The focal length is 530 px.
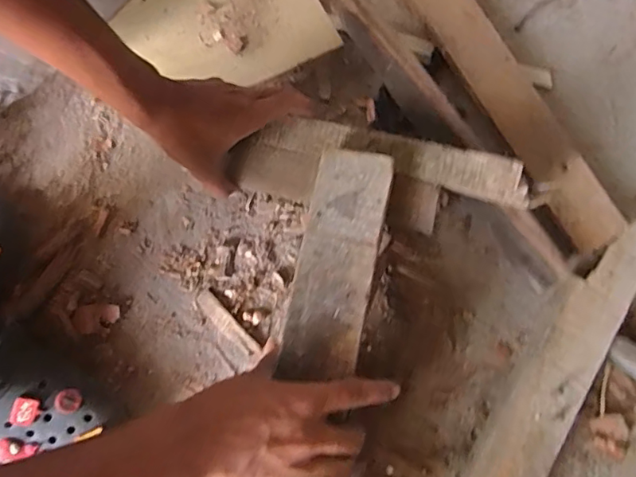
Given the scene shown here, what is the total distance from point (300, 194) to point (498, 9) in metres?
0.347

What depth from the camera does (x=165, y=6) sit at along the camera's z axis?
58.2cm

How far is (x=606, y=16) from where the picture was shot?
23.95 inches

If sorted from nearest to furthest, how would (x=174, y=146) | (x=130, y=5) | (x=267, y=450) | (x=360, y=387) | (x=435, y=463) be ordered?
(x=267, y=450), (x=360, y=387), (x=174, y=146), (x=435, y=463), (x=130, y=5)

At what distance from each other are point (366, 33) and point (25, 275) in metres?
0.428

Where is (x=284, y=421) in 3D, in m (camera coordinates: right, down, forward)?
(-0.023, 0.125, 0.363)

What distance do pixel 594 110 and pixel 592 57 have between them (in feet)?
0.216

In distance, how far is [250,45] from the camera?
0.577m

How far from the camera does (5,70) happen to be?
0.465m

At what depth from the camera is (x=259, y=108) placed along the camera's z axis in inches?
18.10

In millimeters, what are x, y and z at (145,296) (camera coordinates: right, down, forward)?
(-177, 59, 543)

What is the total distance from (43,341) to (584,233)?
554 mm

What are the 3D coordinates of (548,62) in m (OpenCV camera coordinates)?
(0.267, -0.204, 0.600)

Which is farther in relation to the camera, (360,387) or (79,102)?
(79,102)

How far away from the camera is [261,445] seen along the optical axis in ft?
1.164

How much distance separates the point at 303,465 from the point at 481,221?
32.5 cm

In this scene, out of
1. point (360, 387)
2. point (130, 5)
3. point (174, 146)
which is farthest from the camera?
point (130, 5)

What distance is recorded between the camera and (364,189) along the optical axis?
0.429 m

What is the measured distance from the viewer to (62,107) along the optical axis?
583 millimetres

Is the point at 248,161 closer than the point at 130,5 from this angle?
Yes

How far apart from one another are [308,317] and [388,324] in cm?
14.2

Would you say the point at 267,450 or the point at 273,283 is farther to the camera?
the point at 273,283

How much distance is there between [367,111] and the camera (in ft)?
1.906
